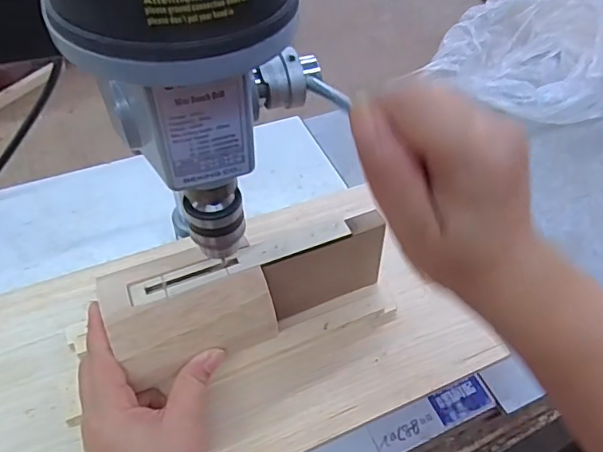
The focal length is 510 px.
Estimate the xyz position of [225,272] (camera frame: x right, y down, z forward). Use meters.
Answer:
(-0.049, 0.030, 0.336)

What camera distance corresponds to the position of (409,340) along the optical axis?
1.301 feet

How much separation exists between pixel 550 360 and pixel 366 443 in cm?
19.3

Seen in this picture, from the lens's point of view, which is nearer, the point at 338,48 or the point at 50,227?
the point at 50,227

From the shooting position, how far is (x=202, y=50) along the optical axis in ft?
0.579

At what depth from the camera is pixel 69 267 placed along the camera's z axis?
1.586ft

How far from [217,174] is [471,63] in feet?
1.346

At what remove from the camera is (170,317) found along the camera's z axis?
1.045ft

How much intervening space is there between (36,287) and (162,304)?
0.172m

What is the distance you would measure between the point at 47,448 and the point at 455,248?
1.002 feet

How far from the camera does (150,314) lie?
0.317 m

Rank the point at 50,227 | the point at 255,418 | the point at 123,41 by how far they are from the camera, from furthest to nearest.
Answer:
1. the point at 50,227
2. the point at 255,418
3. the point at 123,41

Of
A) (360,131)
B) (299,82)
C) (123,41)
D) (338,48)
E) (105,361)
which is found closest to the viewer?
(123,41)

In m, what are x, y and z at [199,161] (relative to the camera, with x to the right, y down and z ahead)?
(-0.048, -0.030, 0.246)

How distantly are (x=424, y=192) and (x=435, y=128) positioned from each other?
25 millimetres

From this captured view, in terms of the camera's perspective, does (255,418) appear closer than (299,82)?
No

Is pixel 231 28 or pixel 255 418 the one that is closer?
pixel 231 28

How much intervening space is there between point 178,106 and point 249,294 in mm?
151

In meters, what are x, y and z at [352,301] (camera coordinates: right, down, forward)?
(0.040, 0.060, 0.400)

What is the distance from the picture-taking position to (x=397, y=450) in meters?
0.375

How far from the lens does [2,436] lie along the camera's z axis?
0.354 meters

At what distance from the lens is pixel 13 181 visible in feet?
1.820

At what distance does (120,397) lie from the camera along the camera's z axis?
0.980 feet
